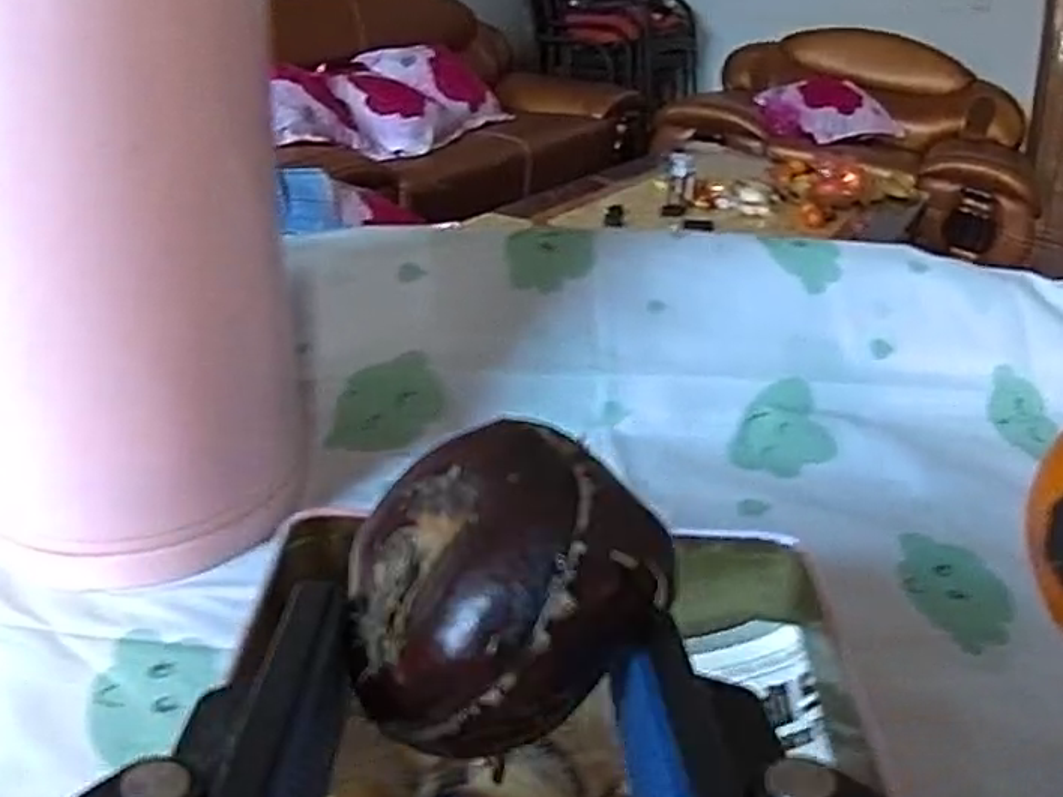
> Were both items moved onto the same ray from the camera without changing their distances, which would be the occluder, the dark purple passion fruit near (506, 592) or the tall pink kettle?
the dark purple passion fruit
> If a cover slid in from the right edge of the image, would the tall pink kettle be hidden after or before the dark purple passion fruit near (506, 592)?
after
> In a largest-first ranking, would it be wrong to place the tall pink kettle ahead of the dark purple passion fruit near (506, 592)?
no
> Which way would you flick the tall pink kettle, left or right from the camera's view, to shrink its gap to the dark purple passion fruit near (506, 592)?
right
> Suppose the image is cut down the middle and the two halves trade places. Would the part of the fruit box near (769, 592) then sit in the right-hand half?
no
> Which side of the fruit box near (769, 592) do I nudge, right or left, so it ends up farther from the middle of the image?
left
